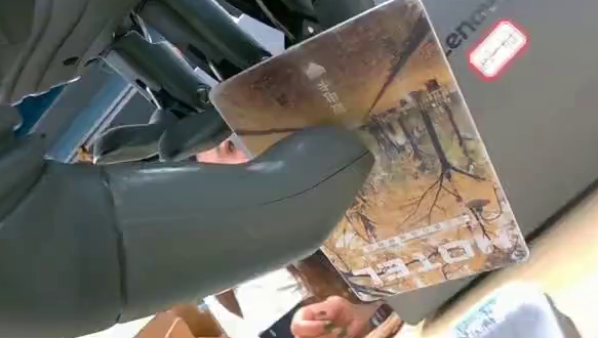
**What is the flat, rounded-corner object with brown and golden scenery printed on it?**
It is a card.

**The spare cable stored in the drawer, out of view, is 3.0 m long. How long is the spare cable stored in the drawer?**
The spare cable is 3.0 m long.

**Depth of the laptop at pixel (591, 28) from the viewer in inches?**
10.7

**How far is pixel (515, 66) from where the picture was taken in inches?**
11.4

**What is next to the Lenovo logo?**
A small white sticker with a red border is next to the Lenovo logo.

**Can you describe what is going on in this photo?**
A dark grey robotic hand is gripping a printed card with a picture of bare trees on it. Behind it is a grey surface with a Lenovo logo and a small red-bordered sticker. A person's hand and part of a face can be glimpsed in the background.

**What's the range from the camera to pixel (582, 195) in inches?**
11.5

